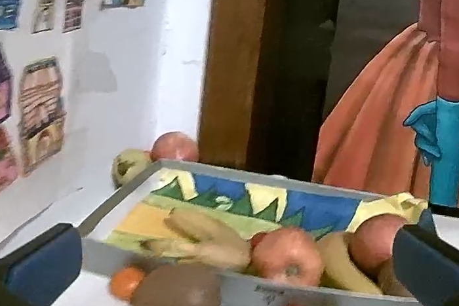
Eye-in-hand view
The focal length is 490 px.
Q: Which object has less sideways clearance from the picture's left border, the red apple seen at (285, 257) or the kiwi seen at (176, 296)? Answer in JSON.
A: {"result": "the kiwi"}
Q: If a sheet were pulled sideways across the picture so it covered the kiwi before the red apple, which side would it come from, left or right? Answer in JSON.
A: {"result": "left"}
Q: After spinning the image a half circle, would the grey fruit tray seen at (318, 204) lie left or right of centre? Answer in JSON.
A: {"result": "left"}
